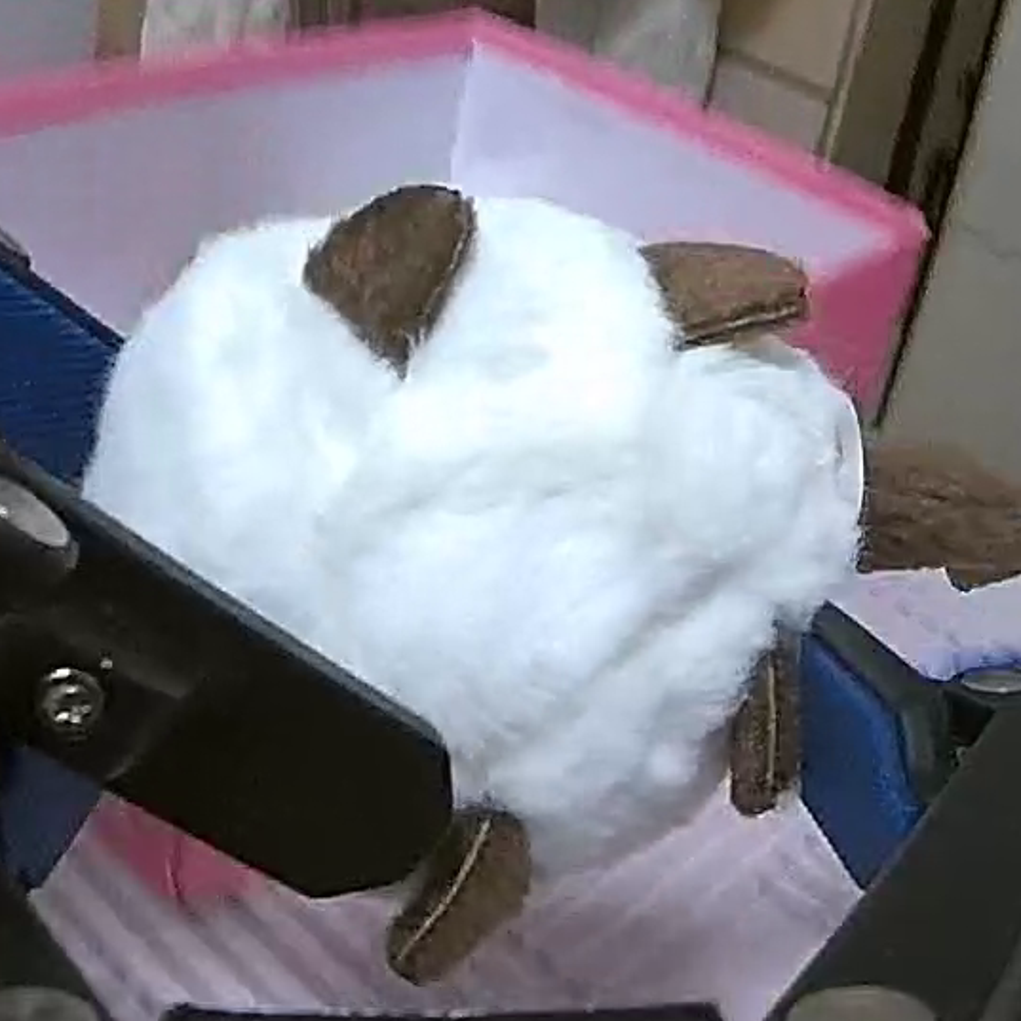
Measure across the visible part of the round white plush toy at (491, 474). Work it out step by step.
Real size ≈ 6.3 cm
Endpoints: (358, 214), (671, 827)
Size in the image = √((671 − 358)² + (827 − 214)²) = 688 px
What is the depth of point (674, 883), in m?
0.317
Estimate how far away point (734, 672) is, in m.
0.121
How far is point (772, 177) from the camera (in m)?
0.460
